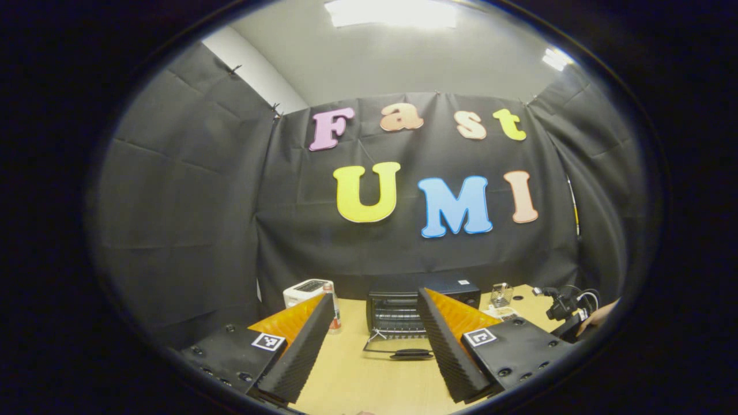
Query: I'm checking: pixel (361, 103) further than 100 in from the camera?
Result: No.
Query: Which is closer to the camera if you compare pixel (238, 310) and pixel (296, 139)? Tell me briefly.
Result: Pixel (238, 310) is closer.
Query: How far is pixel (496, 280) to pixel (380, 265)? Tell me briefly.
Result: Straight line: 24 in.
Query: Check whether the distance from the camera to pixel (380, 265) exceeds 70 in.
Result: No.
